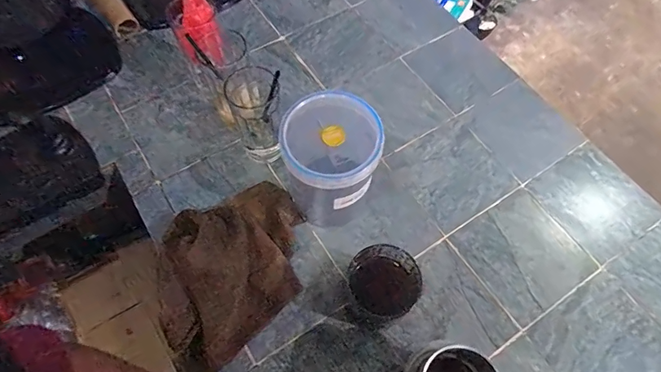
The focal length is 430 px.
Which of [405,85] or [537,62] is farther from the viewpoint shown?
[537,62]

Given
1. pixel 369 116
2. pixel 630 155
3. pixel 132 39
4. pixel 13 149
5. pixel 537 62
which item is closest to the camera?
pixel 369 116

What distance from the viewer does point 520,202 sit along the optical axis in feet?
2.053

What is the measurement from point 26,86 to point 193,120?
376 millimetres

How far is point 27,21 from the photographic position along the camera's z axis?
0.752 meters

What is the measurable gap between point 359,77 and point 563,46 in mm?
2026

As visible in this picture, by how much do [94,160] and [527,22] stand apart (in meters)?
2.366

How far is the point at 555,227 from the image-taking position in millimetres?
607

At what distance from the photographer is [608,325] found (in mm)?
544

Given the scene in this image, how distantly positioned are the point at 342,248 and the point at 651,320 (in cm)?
40.9

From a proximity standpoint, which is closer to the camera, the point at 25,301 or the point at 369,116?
the point at 369,116

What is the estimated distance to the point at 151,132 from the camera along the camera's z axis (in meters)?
0.683

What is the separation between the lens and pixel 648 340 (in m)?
0.536

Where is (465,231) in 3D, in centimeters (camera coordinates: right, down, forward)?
(19.0, 6.5, 60.0)

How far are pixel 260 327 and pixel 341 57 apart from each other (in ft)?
1.565

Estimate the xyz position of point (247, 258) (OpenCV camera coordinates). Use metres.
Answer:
(-0.109, 0.096, 0.560)

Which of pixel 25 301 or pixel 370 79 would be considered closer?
pixel 25 301

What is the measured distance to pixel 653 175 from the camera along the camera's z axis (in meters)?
1.907

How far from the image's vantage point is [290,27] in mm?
781

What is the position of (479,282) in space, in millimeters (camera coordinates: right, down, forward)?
(199, 128, 567)

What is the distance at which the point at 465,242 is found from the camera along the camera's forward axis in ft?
1.945

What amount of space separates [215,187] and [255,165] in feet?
0.226

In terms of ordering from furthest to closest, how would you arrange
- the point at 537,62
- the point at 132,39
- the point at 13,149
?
1. the point at 537,62
2. the point at 132,39
3. the point at 13,149
